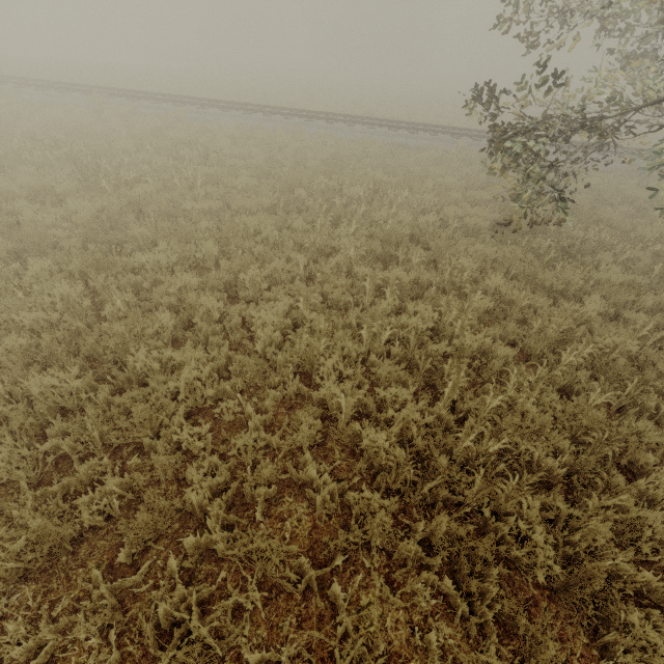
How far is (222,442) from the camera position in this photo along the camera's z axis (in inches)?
166

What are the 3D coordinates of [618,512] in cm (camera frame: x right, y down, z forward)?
(305, 191, 353)

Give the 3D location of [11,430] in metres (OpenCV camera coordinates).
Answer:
(-3.53, 1.08, 3.66)

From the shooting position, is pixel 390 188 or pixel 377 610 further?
pixel 390 188

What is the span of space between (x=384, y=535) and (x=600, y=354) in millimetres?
4883

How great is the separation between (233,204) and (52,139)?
7979mm

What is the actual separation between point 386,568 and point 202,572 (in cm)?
180

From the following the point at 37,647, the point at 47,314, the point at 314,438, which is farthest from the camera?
the point at 47,314

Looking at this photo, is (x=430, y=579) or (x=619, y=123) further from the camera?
(x=619, y=123)

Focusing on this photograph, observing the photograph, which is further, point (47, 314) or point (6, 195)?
point (6, 195)

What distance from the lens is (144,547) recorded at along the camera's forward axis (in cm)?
331

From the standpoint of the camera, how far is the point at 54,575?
10.1 ft

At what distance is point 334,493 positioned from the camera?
3.66 metres

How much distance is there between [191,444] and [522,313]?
6314 mm

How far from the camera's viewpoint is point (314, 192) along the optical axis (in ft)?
33.4

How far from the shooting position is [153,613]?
2.94 meters

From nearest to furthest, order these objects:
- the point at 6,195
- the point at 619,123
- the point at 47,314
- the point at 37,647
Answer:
the point at 37,647
the point at 47,314
the point at 619,123
the point at 6,195

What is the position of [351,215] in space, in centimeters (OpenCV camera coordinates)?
(49, -295, 840)

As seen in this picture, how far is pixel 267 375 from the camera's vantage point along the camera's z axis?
479 cm

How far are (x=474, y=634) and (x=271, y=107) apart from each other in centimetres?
2220

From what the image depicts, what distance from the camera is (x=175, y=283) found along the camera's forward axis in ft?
20.0

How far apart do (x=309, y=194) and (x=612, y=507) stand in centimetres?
914
